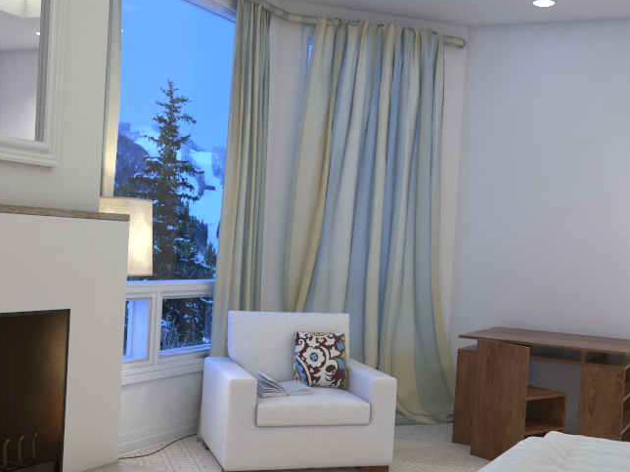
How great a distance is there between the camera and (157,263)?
4.46 metres

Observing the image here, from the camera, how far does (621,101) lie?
16.7 ft

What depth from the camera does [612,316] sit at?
5.06 m

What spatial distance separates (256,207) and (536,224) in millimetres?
1742

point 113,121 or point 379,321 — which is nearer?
point 113,121

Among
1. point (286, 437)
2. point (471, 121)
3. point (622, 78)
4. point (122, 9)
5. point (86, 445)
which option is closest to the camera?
point (86, 445)

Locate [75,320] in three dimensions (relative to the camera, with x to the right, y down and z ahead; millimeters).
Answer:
(-859, 305, 3173)

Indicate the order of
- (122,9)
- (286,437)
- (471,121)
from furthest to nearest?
1. (471,121)
2. (122,9)
3. (286,437)

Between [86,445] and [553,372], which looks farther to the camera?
[553,372]

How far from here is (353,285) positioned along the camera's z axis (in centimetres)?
530

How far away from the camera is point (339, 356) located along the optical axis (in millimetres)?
4293

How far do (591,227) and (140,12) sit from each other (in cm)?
284

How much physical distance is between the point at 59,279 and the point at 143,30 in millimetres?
1656

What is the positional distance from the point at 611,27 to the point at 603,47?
0.12 m

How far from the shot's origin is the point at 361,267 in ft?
17.4

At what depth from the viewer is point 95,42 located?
3.34 meters

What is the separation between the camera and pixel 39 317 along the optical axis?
3208 mm

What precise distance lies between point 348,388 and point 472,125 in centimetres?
209

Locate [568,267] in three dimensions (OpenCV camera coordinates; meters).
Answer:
(1.55, 0.19, 5.20)

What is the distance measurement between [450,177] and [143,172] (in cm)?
210

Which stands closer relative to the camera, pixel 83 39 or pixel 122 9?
pixel 83 39

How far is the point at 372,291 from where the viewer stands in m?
5.25

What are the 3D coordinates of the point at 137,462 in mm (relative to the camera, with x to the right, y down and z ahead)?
(-819, 1051, 4027)
